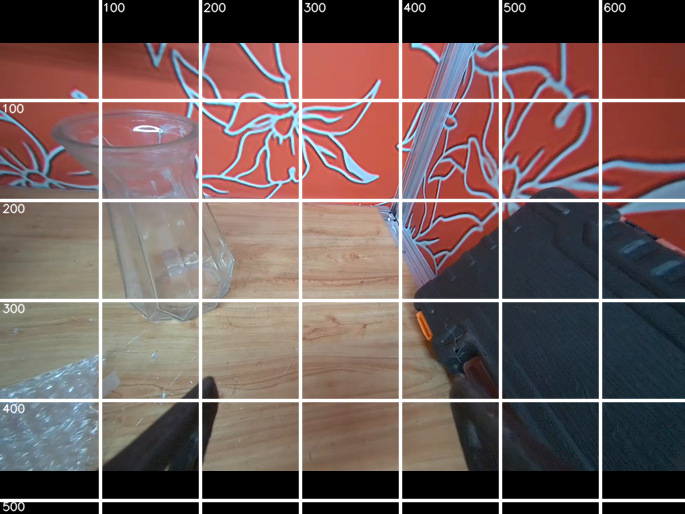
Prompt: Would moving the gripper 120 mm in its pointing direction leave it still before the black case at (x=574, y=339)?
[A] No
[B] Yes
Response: A

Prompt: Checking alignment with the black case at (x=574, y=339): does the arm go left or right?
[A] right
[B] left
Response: A

